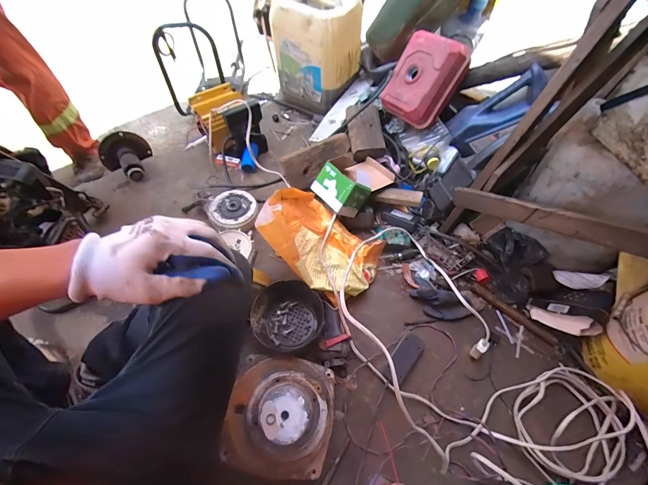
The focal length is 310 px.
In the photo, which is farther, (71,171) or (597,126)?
(71,171)

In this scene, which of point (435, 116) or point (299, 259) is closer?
point (299, 259)

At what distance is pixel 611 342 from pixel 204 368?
2.885ft

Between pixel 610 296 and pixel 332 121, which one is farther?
pixel 332 121

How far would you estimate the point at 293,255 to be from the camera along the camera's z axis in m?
0.712

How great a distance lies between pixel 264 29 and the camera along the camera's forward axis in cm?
149.3

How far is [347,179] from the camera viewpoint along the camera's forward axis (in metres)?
0.850

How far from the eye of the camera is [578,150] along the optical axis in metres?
0.654

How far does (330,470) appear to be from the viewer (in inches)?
25.54

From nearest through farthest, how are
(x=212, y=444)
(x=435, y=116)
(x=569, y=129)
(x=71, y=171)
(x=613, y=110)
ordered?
(x=212, y=444)
(x=613, y=110)
(x=569, y=129)
(x=435, y=116)
(x=71, y=171)

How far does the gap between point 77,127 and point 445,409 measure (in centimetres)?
161.5

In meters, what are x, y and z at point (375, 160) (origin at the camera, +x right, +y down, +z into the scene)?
(0.165, -0.262, 0.992)

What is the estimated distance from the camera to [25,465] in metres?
0.354

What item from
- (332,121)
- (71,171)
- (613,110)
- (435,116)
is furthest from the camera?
(71,171)

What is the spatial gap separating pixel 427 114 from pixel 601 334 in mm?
728

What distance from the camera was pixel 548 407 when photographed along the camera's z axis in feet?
2.349

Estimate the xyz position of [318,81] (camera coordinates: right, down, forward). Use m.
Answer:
(-0.021, -0.562, 1.086)

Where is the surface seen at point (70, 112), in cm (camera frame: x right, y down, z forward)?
(-96.6, -49.5, 117.5)

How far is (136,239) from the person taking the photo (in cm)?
27.6

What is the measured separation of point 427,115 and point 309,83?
1.437 feet

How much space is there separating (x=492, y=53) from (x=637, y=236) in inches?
31.01

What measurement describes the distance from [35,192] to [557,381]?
4.144ft

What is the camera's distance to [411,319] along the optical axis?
83.1 centimetres
